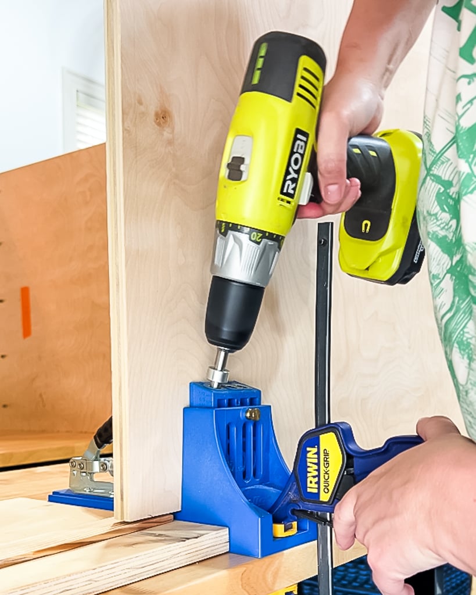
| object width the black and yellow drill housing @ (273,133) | 5.7 centimeters. |
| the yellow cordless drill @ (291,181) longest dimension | 23.8 centimeters. |
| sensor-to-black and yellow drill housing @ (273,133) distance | 71.6 centimeters. |
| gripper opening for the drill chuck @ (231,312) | 3.6 centimeters. |
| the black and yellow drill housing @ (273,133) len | 13.1 centimeters. |
